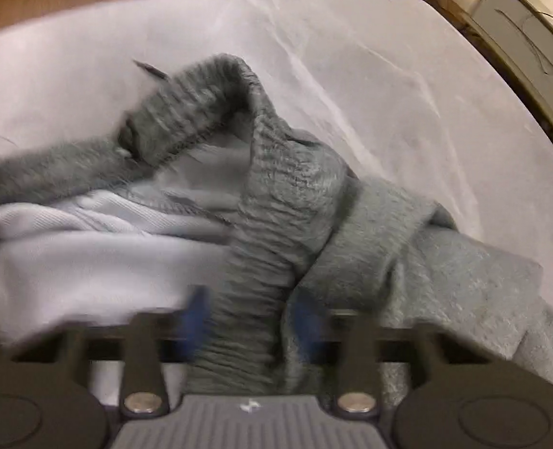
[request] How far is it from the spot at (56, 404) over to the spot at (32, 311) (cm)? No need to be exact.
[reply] About 15 cm.
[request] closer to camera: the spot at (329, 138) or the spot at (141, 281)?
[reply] The closer one is the spot at (141, 281).
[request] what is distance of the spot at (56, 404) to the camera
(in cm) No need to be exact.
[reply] 5 cm from the camera.
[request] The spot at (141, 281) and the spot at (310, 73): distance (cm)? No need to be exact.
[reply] Just about 25 cm.
